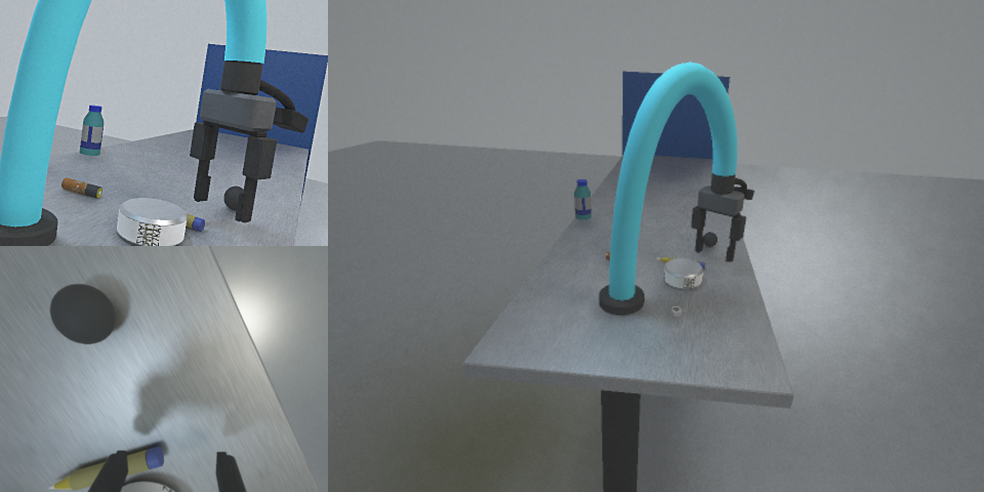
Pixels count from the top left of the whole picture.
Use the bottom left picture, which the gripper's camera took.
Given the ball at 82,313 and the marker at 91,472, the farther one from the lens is the marker.
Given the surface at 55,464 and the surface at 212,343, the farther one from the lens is the surface at 55,464.
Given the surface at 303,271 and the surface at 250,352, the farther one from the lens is the surface at 303,271.
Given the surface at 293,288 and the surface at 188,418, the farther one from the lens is the surface at 293,288.
